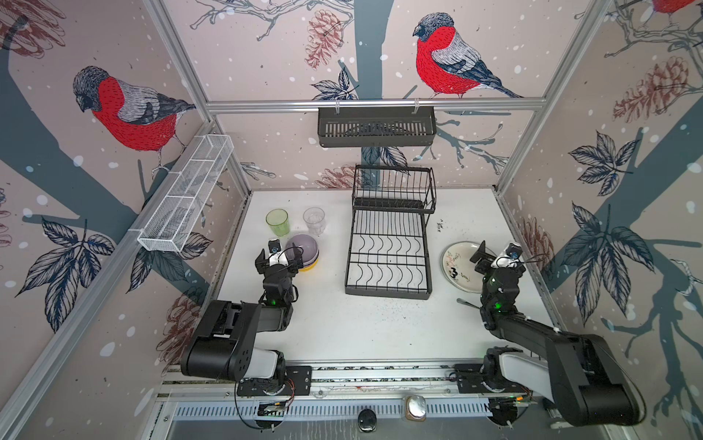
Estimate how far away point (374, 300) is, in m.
0.897
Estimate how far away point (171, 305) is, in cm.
80.5
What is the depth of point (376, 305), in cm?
88.8
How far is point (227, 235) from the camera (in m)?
1.134
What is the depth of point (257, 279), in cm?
95.5
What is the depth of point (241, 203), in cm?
125.5
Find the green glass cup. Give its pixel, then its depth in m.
(277, 219), 1.019 m
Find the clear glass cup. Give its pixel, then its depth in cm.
(314, 218), 109.1 cm
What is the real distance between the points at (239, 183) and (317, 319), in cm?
71.7
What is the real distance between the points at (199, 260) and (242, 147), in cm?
46.4
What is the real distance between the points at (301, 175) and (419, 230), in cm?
58.2
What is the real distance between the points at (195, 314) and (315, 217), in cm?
53.0
